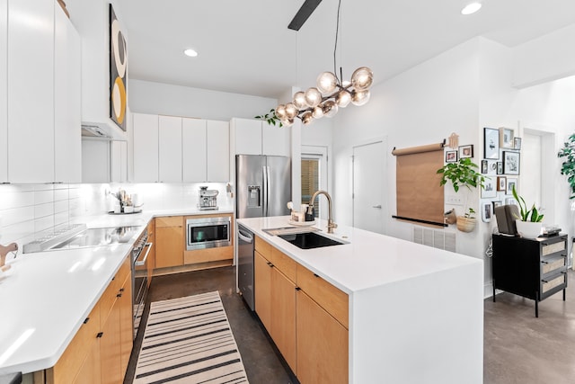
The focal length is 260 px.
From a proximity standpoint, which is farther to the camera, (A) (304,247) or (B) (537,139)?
(B) (537,139)

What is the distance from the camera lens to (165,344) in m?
2.17

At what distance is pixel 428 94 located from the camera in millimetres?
3461

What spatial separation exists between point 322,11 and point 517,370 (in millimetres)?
3378

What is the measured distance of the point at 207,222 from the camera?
399 centimetres

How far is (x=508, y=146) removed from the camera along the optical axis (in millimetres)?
3105

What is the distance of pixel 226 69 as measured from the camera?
12.4 ft

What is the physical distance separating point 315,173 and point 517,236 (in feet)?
11.3

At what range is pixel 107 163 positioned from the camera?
2658mm

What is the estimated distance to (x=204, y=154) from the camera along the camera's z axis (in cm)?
421

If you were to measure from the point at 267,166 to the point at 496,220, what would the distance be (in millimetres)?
3116

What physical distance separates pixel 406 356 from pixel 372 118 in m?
3.92

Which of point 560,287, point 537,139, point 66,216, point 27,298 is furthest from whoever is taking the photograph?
point 537,139

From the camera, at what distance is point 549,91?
3646mm

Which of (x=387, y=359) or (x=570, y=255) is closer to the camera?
(x=387, y=359)

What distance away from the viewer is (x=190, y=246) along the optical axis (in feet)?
12.8

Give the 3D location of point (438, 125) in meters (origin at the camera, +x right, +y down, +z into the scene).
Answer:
(1.93, -0.85, 3.31)

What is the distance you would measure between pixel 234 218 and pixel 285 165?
122cm

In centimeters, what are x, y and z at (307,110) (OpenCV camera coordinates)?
(20, -81, 258)

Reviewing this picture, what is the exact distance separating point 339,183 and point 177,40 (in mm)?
3694

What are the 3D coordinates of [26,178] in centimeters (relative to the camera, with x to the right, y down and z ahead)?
(-125, -6, 124)

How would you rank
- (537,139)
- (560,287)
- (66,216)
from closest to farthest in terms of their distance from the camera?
(66,216) < (560,287) < (537,139)

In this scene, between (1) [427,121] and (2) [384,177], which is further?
(2) [384,177]
